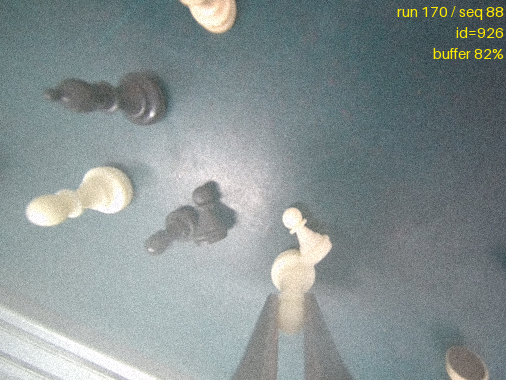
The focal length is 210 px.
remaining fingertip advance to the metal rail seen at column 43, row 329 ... 0.023 metres
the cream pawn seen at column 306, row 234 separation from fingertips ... 0.032 metres
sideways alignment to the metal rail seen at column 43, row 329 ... Left: 0.160 metres
